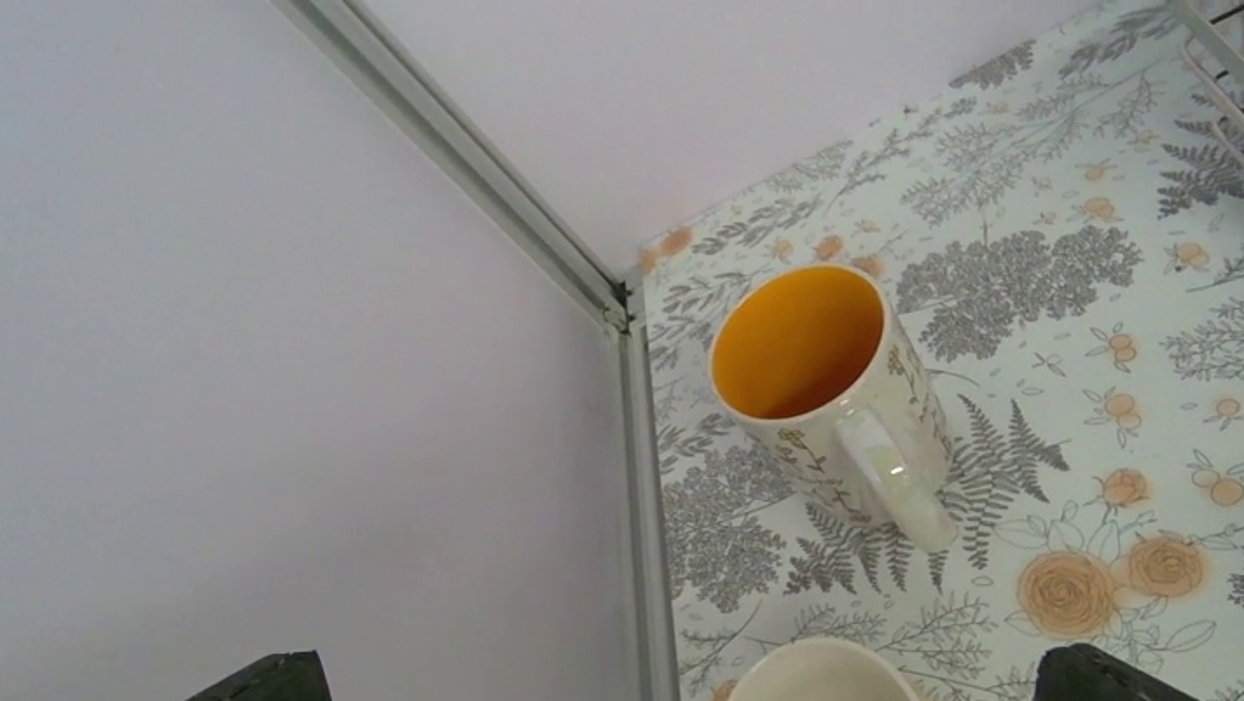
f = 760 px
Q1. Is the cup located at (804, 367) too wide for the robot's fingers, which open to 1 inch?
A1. Yes

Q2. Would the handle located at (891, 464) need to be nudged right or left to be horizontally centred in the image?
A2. Left

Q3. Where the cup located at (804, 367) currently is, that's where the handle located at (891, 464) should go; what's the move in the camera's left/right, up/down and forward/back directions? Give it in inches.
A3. Left by 0.7 inches / up by 1.8 inches / forward by 3.9 inches

